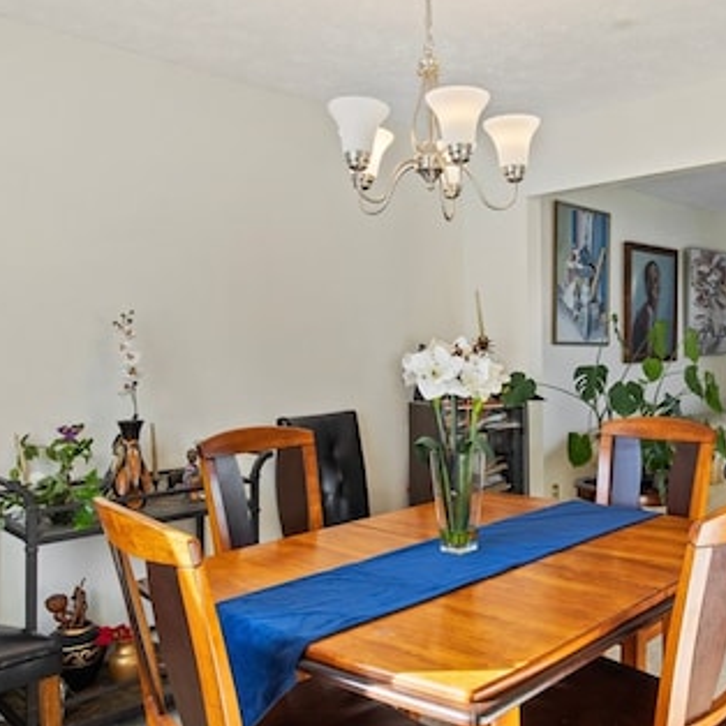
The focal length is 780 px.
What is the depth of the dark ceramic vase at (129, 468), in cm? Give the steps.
Edge pixels: (121, 420), (136, 507)
Real span: about 31.5 cm
Span in pixels = sqrt((136 - 121)^2 + (507 - 420)^2) = 88 px
Distance from the camera = focal length * real span / span in pixels = 780 * 31.5 / 88 = 279.2 cm
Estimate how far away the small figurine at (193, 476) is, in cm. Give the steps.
Edge pixels: (189, 448), (195, 501)
Real span: about 19.6 cm
Span in pixels = sqrt((195 - 189)^2 + (501 - 448)^2) = 53 px
Distance from the camera = focal length * real span / span in pixels = 780 * 19.6 / 53 = 288.5 cm
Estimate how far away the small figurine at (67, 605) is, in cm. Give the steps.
Edge pixels: (46, 610), (86, 592)
Real span: about 15.6 cm
Span in pixels = sqrt((86 - 46)^2 + (610 - 592)^2) = 44 px
Distance from the camera = focal length * real span / span in pixels = 780 * 15.6 / 44 = 276.5 cm
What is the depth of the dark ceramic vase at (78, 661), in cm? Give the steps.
Edge pixels: (81, 624), (81, 690)
Real span: about 22.6 cm
Span in pixels = 690 - 624 = 66 px
Distance from the camera = focal length * real span / span in pixels = 780 * 22.6 / 66 = 267.1 cm
